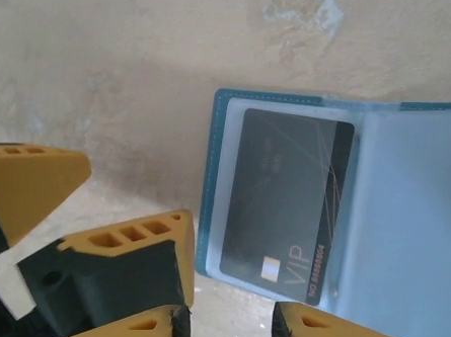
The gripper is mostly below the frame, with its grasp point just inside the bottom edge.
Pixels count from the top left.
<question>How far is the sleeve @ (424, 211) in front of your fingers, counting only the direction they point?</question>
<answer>About 7.2 cm.</answer>
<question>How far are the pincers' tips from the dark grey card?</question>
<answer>About 10.1 cm.</answer>
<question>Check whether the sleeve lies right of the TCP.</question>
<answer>Yes.</answer>
